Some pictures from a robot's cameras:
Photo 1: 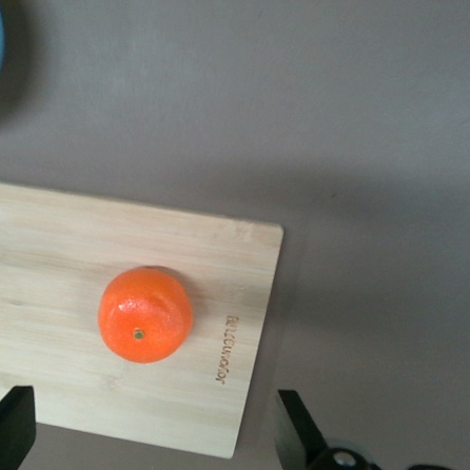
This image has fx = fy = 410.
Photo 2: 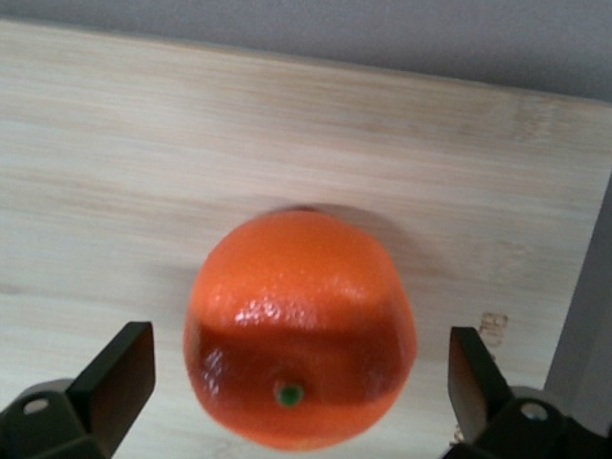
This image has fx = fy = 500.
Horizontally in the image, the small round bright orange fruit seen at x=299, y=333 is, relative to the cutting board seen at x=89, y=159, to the right.
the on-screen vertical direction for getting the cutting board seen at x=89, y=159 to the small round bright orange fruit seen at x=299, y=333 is down
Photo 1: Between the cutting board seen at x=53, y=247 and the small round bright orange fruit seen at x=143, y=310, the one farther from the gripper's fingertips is the cutting board.
